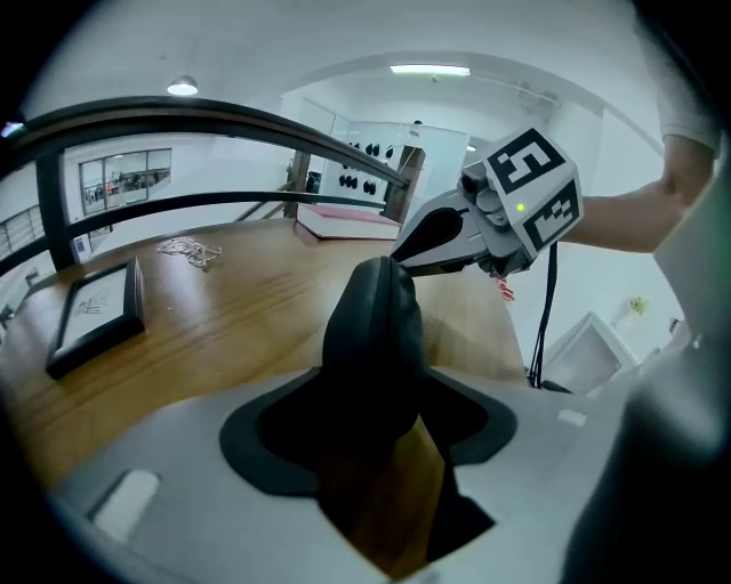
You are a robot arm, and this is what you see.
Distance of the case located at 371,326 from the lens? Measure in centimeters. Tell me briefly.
Estimated at 9.7 centimetres.
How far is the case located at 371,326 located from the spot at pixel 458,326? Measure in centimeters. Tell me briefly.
About 16.3 centimetres.
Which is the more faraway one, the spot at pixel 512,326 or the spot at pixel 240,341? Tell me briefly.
The spot at pixel 512,326 lies farther out.
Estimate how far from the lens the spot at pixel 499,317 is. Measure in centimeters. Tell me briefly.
Depth: 25.9 centimetres.
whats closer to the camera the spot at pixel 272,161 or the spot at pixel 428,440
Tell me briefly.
Pretty sure it's the spot at pixel 428,440.
